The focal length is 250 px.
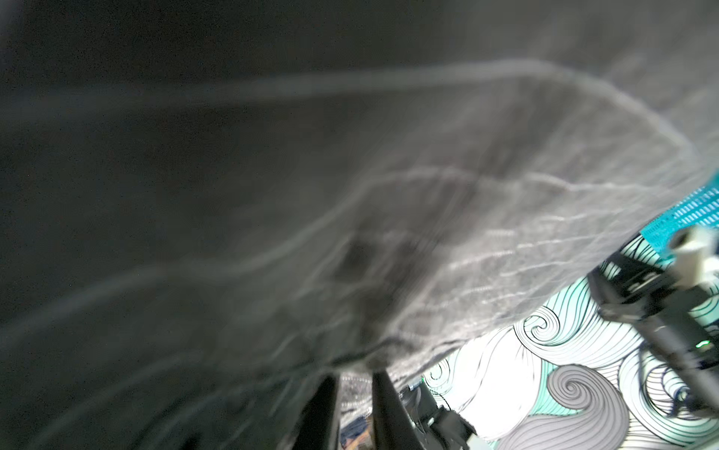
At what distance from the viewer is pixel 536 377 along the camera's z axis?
2.250ft

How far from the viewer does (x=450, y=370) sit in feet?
2.625

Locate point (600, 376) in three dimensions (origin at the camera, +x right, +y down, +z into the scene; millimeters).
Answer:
(610, 337, 622)

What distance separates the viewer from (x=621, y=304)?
0.301 metres

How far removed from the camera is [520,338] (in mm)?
718

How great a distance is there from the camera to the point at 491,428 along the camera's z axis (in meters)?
0.720

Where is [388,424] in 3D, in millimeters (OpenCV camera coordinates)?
(9, 47, 65)

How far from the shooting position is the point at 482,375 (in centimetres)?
75.1

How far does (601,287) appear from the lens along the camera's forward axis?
0.322 metres

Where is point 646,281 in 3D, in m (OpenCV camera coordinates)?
(0.345, 0.056, 0.297)

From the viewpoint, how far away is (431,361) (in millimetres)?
121

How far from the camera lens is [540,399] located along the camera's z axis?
674mm
